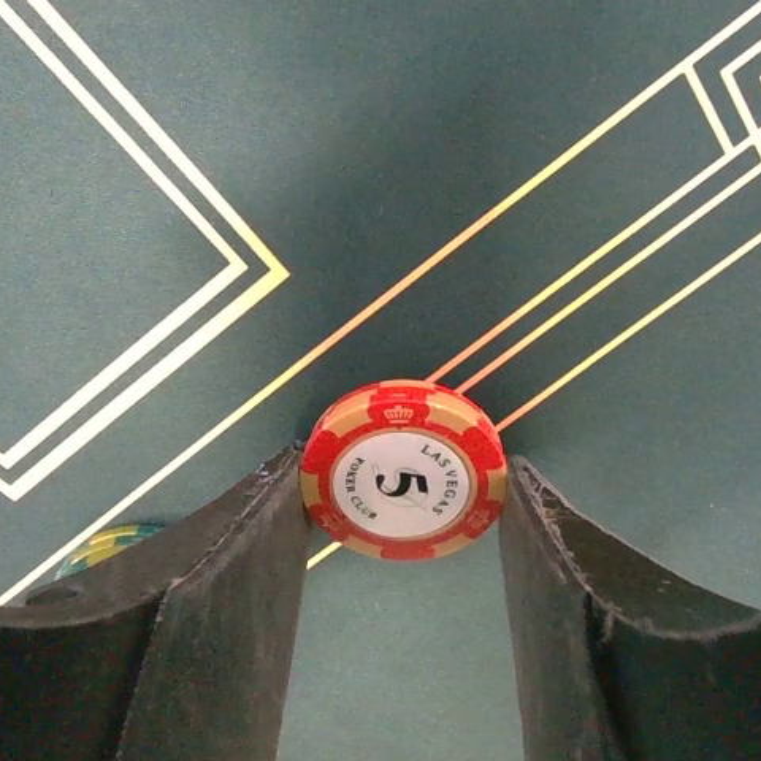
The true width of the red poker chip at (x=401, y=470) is 4.0 centimetres.
